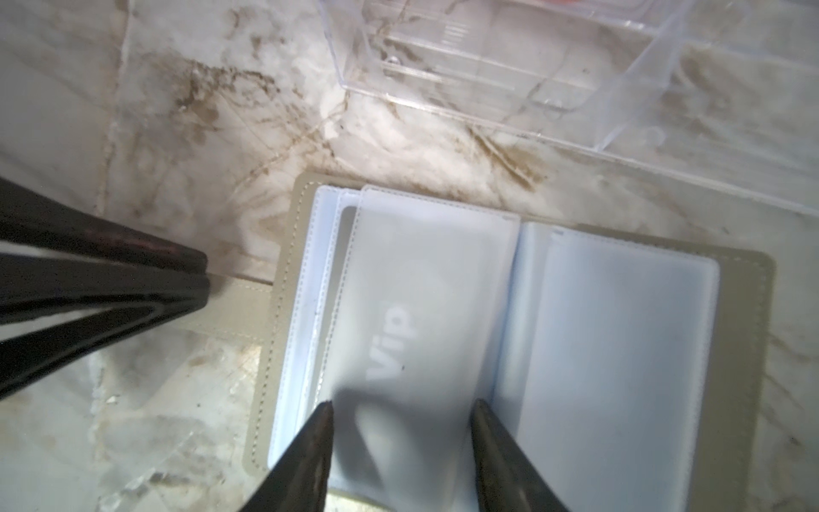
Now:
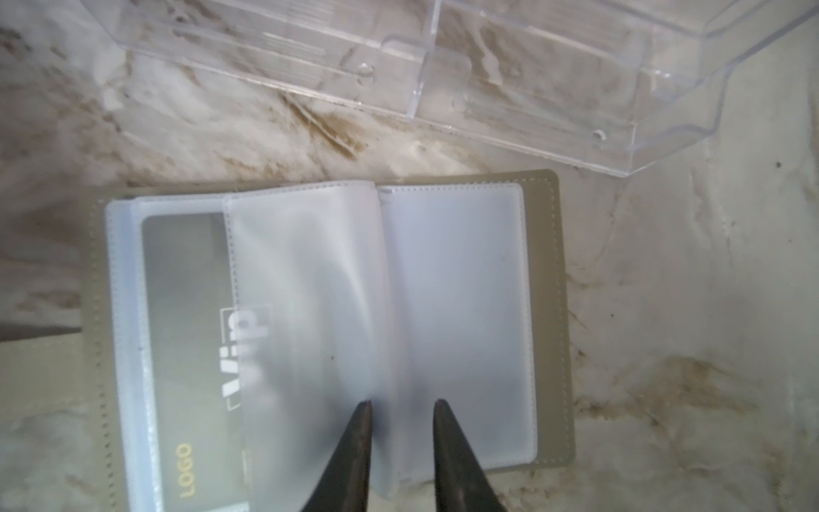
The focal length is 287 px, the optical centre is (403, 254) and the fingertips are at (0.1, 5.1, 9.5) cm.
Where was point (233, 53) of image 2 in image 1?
[431, 90]
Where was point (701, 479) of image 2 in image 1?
out of view
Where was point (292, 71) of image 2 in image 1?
[481, 106]
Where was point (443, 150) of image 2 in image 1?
[628, 186]
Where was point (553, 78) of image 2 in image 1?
[772, 109]
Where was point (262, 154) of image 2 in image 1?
[446, 181]
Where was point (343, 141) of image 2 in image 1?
[522, 172]
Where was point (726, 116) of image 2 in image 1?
out of view
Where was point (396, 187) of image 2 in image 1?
[570, 230]
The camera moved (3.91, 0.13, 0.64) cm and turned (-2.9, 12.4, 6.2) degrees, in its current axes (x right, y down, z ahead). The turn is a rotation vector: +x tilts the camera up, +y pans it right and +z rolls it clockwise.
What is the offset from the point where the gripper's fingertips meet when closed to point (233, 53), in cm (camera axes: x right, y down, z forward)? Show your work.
Same point in image 1: (431, 90)
Lens distortion: small
Without the rotation = (431, 90) rotated by (2.9, -12.4, -6.2) degrees = (349, 70)
Disparity in x = 349 - 233 = 116 px
Pixels from centre = 349 - 403 = -54 px
Depth = (focal length * move right - pixels from centre * move ahead) / disparity = (287 * 3.91 - (-54) * 0.64) / 116 = (1122.17 - (-34.56)) / 116 = 1156.73 / 116 = 10.0 cm
Right of the camera ~ -6.0 cm
Down from the camera ~ -6.6 cm
Offset = (right, down, depth) - fingertips = (-6.0, -6.6, 10.0) - (0.1, 5.1, 9.5) = (-6.1, -11.7, 0.5) cm
If I closed now, would that point be between the fingertips? no
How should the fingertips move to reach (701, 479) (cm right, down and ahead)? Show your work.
Same point in image 1: out of view, so can't triangulate
Estimated depth ~ 12.8 cm
Right of the camera ~ 13.3 cm
Down from the camera ~ 9.4 cm
Offset = (right, down, depth) - fingertips = (13.3, 9.4, 12.8) - (0.1, 5.1, 9.5) = (13.2, 4.3, 3.3) cm
If I closed now, would that point be between the fingertips? no
